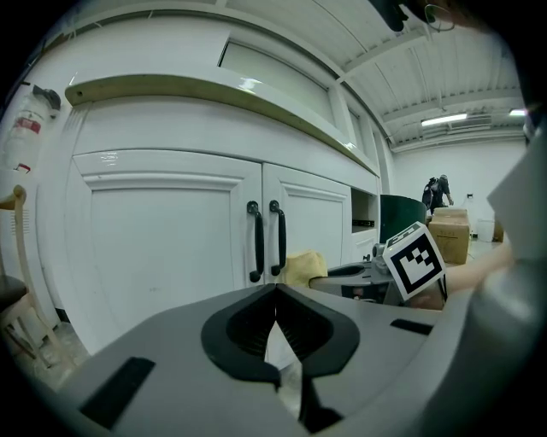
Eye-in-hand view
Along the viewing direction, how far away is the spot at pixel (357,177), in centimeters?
38.6
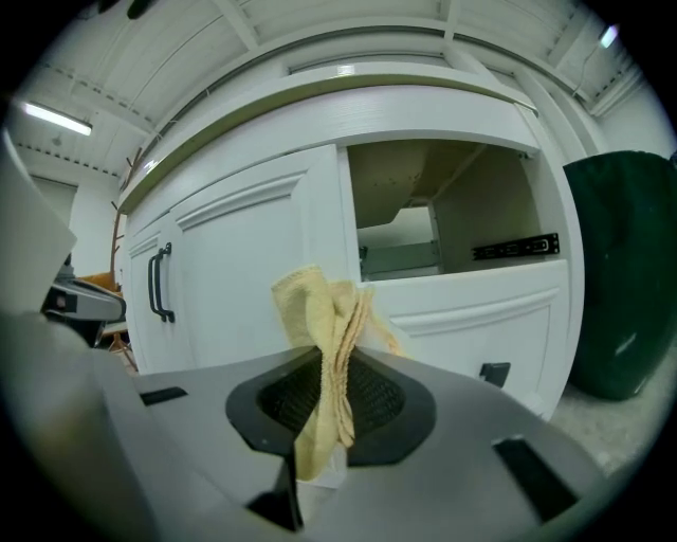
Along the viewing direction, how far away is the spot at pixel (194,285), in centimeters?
17.5
